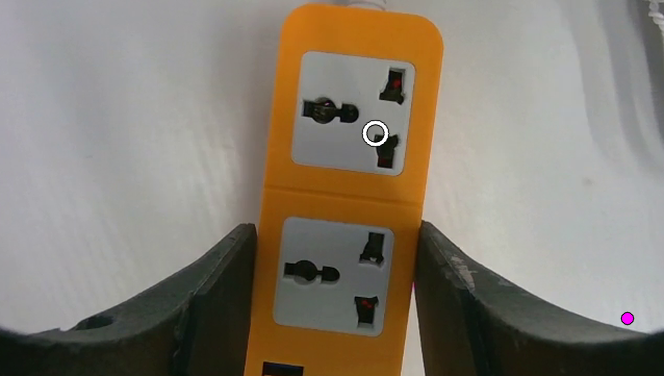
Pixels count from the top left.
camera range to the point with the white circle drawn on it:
13.2 cm
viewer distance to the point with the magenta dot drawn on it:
19.6 cm
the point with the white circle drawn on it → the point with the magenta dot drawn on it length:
15.3 cm
